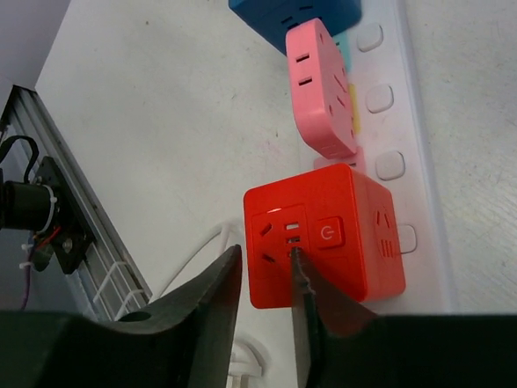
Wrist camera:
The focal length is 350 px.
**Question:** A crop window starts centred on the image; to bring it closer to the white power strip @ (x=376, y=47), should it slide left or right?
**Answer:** Right.

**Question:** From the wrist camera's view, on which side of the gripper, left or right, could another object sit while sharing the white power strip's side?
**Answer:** Right.

